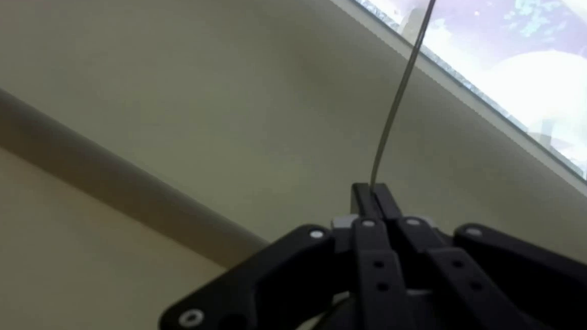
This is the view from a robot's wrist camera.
What distance is point (x=394, y=84) from the camera at?
(A) 49 cm (B) 31 cm
B
distance point (x=113, y=81) and point (x=490, y=322)
(A) 210 cm (B) 46 cm (C) 98 cm (D) 21 cm
D
depth of point (x=407, y=240)
(A) 31 cm (B) 19 cm (C) 12 cm (D) 50 cm
C
Is point (x=418, y=65) more than 71 cm from where the picture was taken?
(A) No (B) Yes
A
What is the distance between the camera and point (x=465, y=143)?
(A) 13 cm (B) 21 cm (C) 33 cm
C
How far is point (x=107, y=97) from where the picture was taken?
(A) 43 cm (B) 21 cm (C) 30 cm
B
how far between point (x=394, y=84) and point (x=107, y=97)
(A) 59 cm (B) 36 cm (C) 13 cm (D) 21 cm
D
